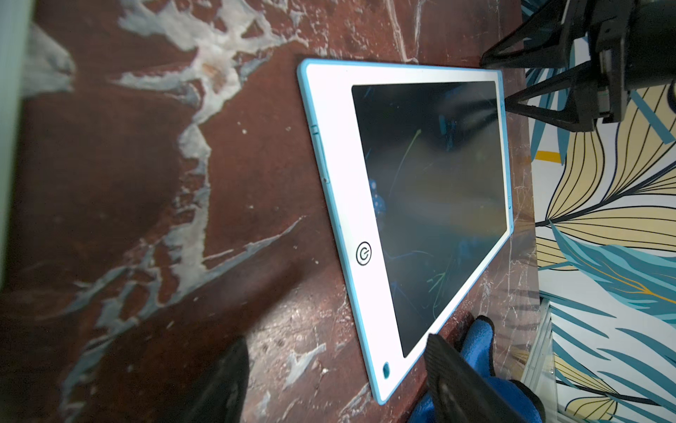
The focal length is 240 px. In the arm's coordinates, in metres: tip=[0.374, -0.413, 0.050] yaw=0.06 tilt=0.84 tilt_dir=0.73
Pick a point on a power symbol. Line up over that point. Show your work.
Power symbol: pixel (363, 252)
Spot straight below the gripper: (300, 321)
Gap right in the image ≈ 0.039 m
Gap up in the image ≈ 0.028 m
Image right, in the arm's axes = (cos(yaw), sin(yaw)) = (cos(0.06), sin(0.06)) = (0.998, 0.060)
Image up, in the arm's axes = (-sin(yaw), cos(yaw)) = (-0.060, 0.998)
Move = gap right × image right + gap up × image up = 0.039 × (0.998, 0.060) + 0.028 × (-0.060, 0.998) = (0.037, 0.030) m
Goal = tip + move = (0.374, -0.413) + (0.037, 0.030) = (0.411, -0.383) m
Length of the move = √(0.037² + 0.030²) = 0.048 m
Already lined up (within 0.02 m)? 0.048 ≥ 0.02, so no
